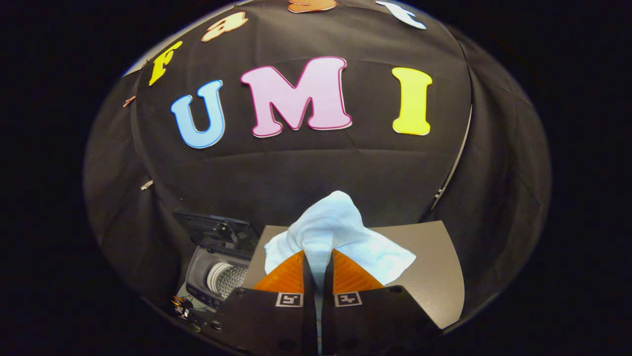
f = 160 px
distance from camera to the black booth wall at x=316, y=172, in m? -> 0.626
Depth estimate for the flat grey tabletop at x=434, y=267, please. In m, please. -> 0.187
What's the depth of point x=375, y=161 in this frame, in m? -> 0.579
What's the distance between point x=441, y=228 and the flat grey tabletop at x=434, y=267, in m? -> 0.095
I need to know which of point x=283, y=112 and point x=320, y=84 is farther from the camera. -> point x=283, y=112
